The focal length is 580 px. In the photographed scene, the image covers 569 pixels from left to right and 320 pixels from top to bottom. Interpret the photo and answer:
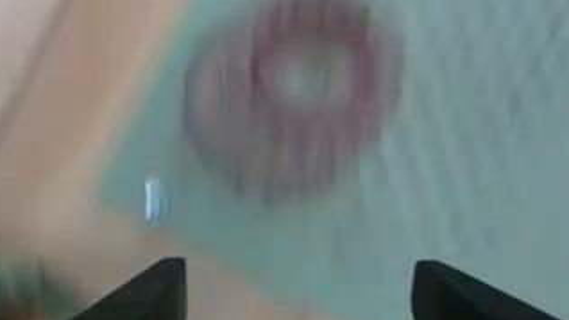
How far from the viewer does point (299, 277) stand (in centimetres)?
37.6

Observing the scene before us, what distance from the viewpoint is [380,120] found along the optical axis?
385 millimetres

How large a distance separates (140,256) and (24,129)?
10.8 centimetres

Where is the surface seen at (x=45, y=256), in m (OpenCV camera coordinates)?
(-0.151, 0.061, 0.354)

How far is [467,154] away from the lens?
1.288ft

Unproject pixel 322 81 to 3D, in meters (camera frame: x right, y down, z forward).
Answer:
(0.024, -0.050, 0.379)

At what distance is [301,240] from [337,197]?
36mm

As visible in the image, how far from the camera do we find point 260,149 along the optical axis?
0.373 meters

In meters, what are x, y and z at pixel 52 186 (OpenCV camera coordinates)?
(-0.146, 0.017, 0.356)

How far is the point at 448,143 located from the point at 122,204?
0.216 meters

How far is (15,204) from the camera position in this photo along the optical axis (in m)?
0.352

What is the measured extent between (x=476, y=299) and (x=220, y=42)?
12.10 inches

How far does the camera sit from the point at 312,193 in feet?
1.240

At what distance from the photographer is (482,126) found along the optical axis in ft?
1.293

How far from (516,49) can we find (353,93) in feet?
0.377

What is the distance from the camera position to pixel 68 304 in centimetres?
35.5

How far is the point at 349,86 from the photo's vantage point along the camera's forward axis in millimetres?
382
